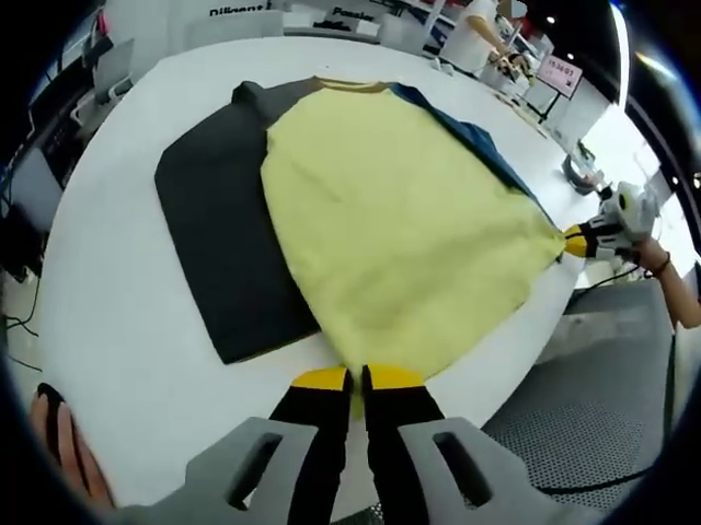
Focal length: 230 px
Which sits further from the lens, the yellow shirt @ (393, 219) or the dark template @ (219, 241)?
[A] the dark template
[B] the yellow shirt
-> [B] the yellow shirt
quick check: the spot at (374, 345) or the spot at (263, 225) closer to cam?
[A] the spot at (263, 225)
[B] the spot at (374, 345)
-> [B] the spot at (374, 345)
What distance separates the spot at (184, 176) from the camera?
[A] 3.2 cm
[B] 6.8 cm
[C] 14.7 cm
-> [C] 14.7 cm
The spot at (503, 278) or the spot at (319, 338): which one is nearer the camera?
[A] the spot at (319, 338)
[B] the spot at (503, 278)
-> [A] the spot at (319, 338)
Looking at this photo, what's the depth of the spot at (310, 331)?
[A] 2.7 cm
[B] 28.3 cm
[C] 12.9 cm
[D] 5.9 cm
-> [C] 12.9 cm
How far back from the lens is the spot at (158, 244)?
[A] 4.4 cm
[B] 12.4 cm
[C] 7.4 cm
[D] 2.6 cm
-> [B] 12.4 cm
